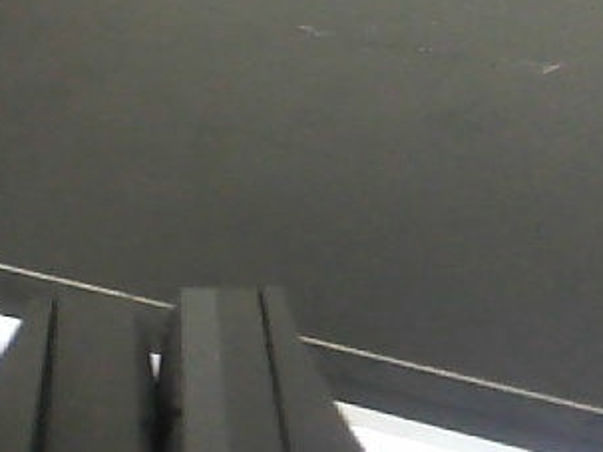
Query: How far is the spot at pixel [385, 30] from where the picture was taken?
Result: about 42.2 cm
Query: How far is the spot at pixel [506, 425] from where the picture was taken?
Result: about 29.7 cm
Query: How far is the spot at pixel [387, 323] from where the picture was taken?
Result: about 30.3 cm
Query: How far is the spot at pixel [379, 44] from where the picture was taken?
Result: about 41.3 cm
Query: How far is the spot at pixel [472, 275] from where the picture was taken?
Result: about 32.0 cm
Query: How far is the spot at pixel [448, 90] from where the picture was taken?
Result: about 39.1 cm
